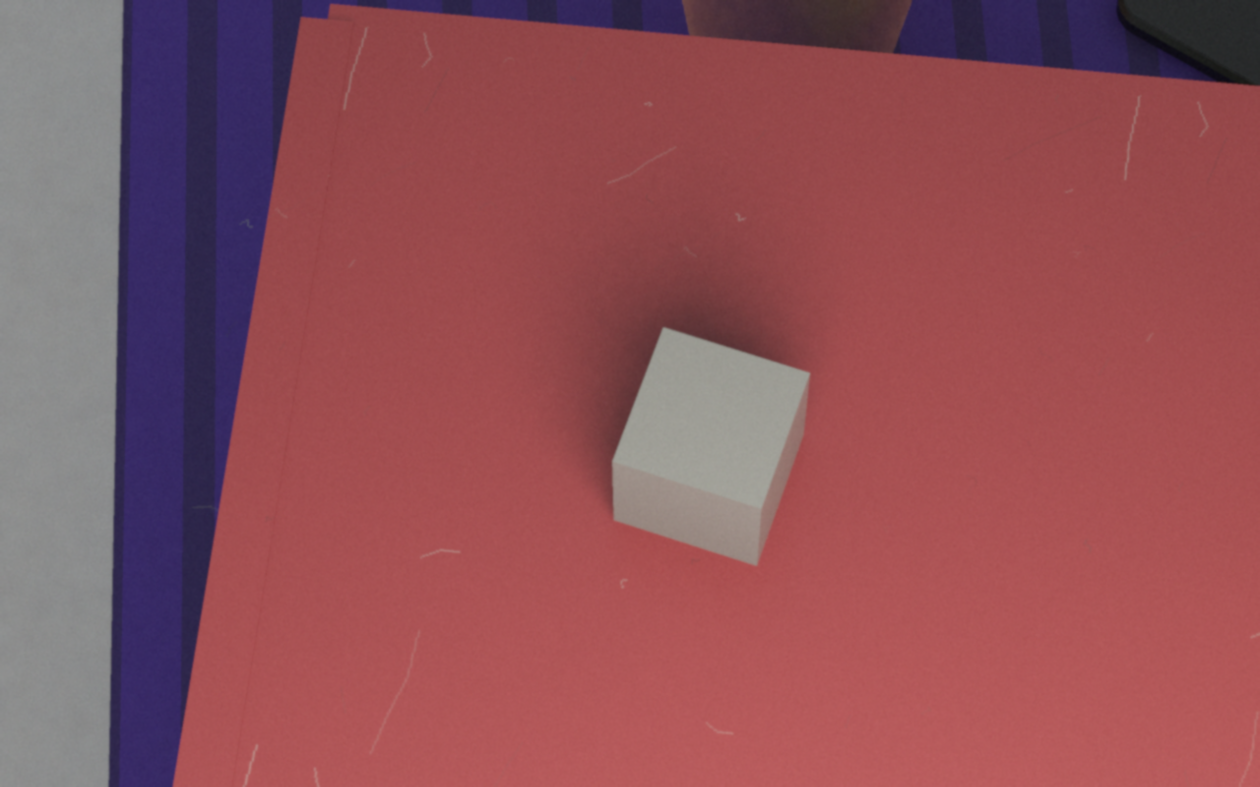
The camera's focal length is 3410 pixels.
> Compared with the spot at pixel (93, 284), is the block at (709, 446) closer to the camera? True or false?
True.
> How far is the spot at pixel (1040, 629) from where the picture was taken? A rough figure will do.
That's 559 mm.
> What's the spatial distance between the block at (709, 446) and the spot at pixel (1240, 54)? A rough figure will do.
Estimated: 520 mm.
> Which of the spot at pixel (177, 702) or the spot at pixel (391, 597) is the shorter distance from the camera?
Going with the spot at pixel (391, 597).
> Depth of the spot at pixel (1240, 54) from the viewer? A rough figure will do.
Around 1023 mm.
